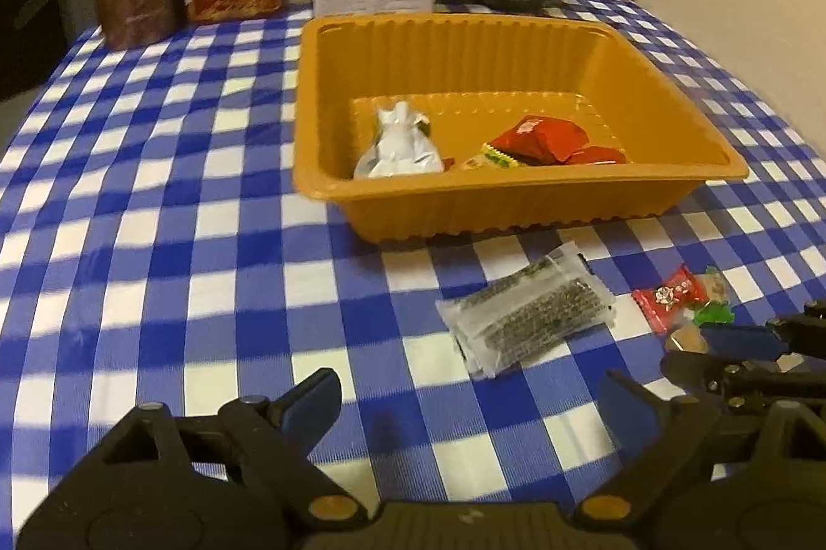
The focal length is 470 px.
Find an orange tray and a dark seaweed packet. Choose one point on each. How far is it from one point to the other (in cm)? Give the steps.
Orange tray: pixel (608, 173), depth ≈ 23.0 cm
Dark seaweed packet: pixel (526, 313), depth ≈ 22.3 cm
Gap across the image ≈ 8.3 cm
Depth gap = 23.0 − 22.3 = 0.7 cm
Straight-line distance = √(gap across the image² + depth gap²) = √(8.3² + 0.7²) = 8.3 cm
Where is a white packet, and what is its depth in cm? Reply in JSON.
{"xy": [398, 142], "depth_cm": 27.3}
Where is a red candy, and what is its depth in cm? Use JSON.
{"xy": [667, 297], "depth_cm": 25.1}
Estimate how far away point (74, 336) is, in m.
0.18
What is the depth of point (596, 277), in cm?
24.8
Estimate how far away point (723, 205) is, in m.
0.34
